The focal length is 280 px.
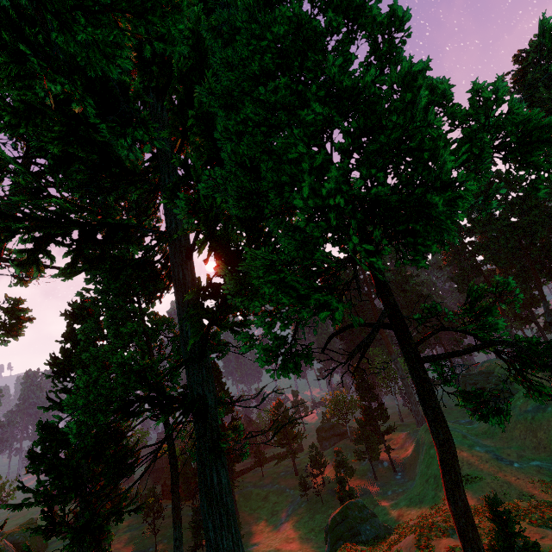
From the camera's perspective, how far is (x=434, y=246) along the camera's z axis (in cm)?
496

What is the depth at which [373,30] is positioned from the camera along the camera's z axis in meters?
6.14

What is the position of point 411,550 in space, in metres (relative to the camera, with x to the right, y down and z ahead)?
(8.57, 17.32, 17.41)

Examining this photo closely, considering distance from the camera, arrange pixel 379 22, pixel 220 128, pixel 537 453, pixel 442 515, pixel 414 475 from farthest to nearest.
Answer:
pixel 414 475 > pixel 537 453 > pixel 442 515 > pixel 220 128 > pixel 379 22

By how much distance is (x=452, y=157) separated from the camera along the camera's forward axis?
3295mm

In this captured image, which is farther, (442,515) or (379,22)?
(442,515)

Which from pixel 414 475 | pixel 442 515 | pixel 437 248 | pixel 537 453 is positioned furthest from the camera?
pixel 414 475

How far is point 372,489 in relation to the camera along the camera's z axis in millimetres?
39688

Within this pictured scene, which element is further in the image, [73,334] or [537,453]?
[537,453]

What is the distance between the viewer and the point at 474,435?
36375mm

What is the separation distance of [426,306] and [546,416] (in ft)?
118

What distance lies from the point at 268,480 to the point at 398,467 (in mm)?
24785

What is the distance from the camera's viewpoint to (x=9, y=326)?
23750 mm

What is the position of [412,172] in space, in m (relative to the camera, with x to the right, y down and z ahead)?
(2.28, -1.73, 4.60)

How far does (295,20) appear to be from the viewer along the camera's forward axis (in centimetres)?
666

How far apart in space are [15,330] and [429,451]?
158 feet

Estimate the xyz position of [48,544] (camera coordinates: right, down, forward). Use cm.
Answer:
(-3790, 4481, 4603)

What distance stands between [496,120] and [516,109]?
0.78 m

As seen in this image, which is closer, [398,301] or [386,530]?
[386,530]

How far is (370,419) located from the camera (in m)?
46.2

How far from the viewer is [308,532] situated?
112ft

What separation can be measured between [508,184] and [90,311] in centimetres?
5416

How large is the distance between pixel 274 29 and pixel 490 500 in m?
19.7
